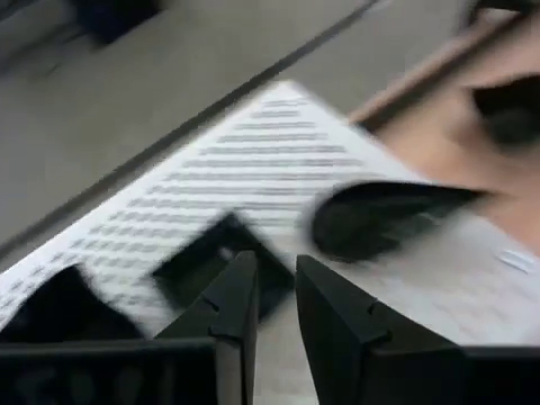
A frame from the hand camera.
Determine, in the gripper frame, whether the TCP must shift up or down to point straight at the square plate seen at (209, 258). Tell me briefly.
The gripper should go down.
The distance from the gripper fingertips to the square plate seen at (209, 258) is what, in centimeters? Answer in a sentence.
Measured from the fingertips, the square plate seen at (209, 258) is 9.9 centimeters away.
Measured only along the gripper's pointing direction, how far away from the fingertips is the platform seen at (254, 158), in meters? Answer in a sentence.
Measured along the approach axis, the fingertips are short of the platform seen at (254, 158) by 0.154 meters.
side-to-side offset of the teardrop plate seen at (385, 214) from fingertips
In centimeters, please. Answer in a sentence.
The horizontal offset in the image from the tool tip to the teardrop plate seen at (385, 214) is 6.3 centimeters right.
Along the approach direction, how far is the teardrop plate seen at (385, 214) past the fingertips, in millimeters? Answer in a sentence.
The teardrop plate seen at (385, 214) lies ahead of the gripper tips, along the gripper axis, by 82 millimeters.
